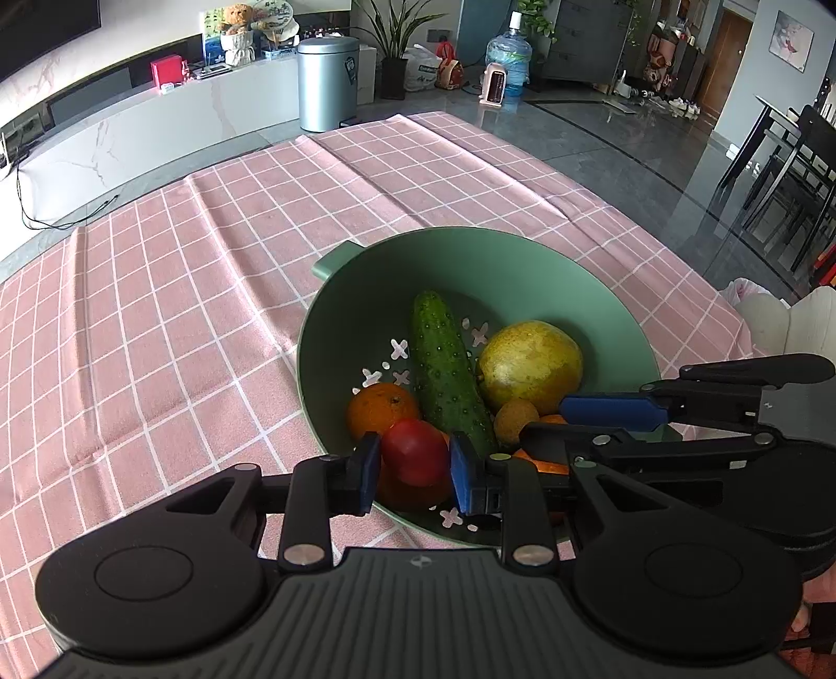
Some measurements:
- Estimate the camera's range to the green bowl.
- Roughly 27.0 centimetres.
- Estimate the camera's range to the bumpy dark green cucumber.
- Roughly 21.7 centimetres.
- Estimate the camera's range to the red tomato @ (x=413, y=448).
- Roughly 13.9 centimetres.
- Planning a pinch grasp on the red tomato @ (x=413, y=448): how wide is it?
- Roughly 2.8 centimetres.
